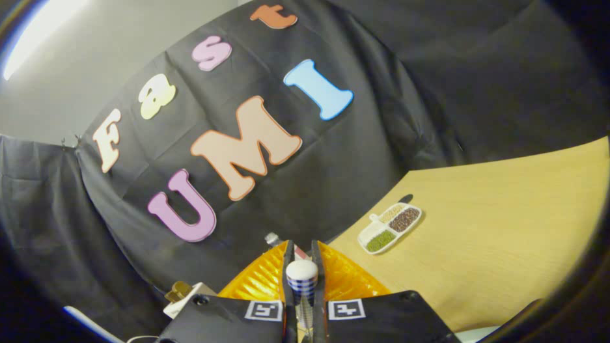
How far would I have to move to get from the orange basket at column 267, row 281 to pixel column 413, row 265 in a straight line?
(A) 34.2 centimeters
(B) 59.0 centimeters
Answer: (A) 34.2 centimeters
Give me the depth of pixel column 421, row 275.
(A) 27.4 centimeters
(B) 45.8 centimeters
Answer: (A) 27.4 centimeters
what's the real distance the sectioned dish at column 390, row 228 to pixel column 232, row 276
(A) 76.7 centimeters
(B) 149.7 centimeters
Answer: (A) 76.7 centimeters
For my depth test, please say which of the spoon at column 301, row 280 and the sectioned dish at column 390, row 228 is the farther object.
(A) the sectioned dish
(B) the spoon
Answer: (A) the sectioned dish
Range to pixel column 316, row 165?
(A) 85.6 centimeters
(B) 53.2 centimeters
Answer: (A) 85.6 centimeters
